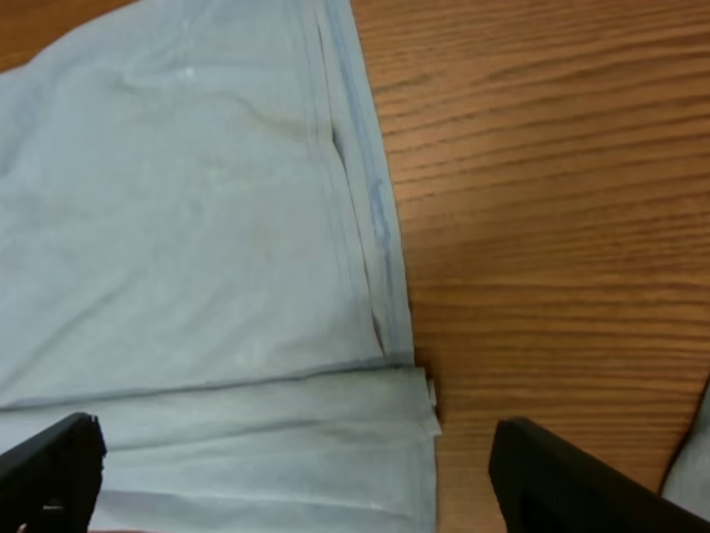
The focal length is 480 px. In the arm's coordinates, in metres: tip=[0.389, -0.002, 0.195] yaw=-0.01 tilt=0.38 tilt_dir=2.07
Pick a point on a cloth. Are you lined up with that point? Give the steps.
Cloth: at (114, 250)
Spot straight below the gripper: (361, 289)
Offset right in the image ≈ -0.167 m
Offset up in the image ≈ 0.019 m
Image right, in the arm's axes = (cos(yaw), sin(yaw)) = (cos(-0.01), sin(-0.01)) = (1.000, -0.010)
Image up, in the arm's axes = (-sin(yaw), cos(yaw)) = (0.010, 1.000)
Move = offset right · image right + offset up · image up = -0.167 · (1.000, -0.010) + 0.019 · (0.010, 1.000) = (-0.167, 0.021) m
New position = tip + move = (0.389, -0.002) + (-0.167, 0.021) = (0.222, 0.019) m
Distance to move = √((-0.167)² + 0.021²) = 0.168 m
Lined up (within 0.02 m)? 0.168 ≥ 0.02, so no
